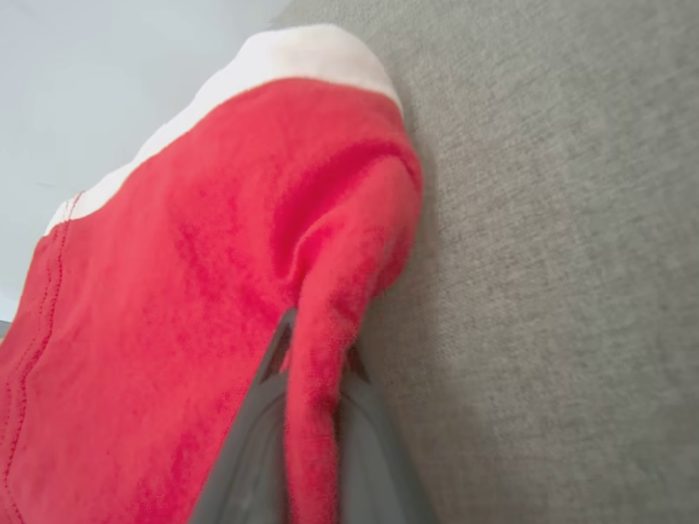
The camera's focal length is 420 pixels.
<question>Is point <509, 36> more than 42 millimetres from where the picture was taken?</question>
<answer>yep</answer>
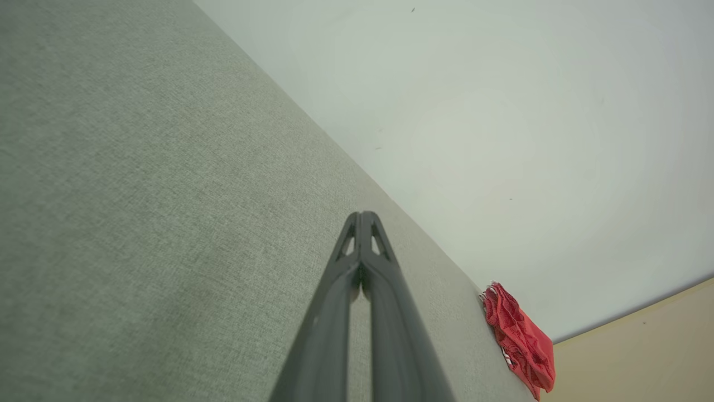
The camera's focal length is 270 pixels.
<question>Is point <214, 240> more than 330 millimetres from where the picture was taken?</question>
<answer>nope</answer>
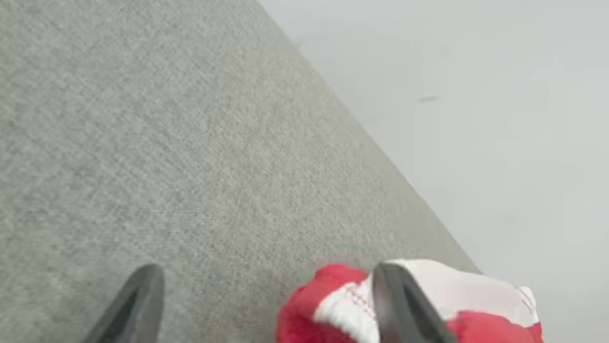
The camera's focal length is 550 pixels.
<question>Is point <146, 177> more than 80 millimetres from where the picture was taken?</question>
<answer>yep</answer>
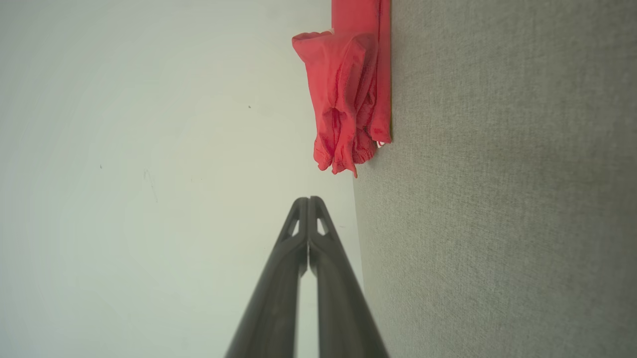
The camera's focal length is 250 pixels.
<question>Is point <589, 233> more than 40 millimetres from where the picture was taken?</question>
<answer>yep</answer>
